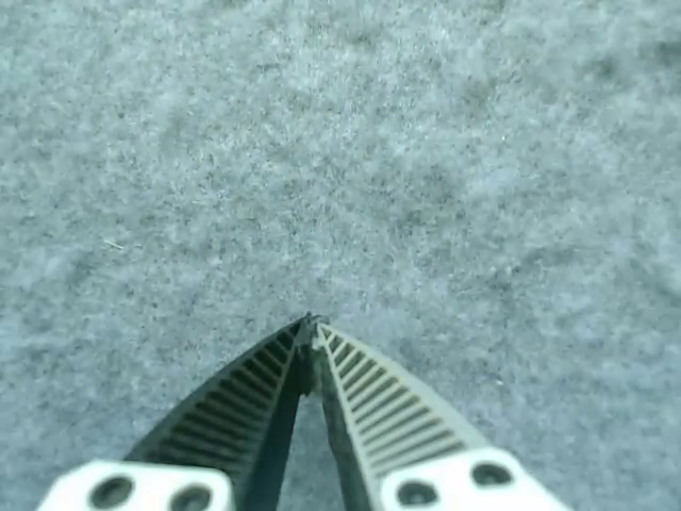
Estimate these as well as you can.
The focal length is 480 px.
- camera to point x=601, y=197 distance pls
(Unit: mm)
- Approx. 136 millimetres.
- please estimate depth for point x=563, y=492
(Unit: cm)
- Approx. 12.9 centimetres.
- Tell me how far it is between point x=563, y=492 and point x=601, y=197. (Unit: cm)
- Approx. 8.1 centimetres.
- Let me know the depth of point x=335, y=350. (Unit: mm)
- Approx. 113 millimetres.
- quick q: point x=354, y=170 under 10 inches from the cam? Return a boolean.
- True
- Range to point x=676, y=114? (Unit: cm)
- Approx. 13.8 centimetres.
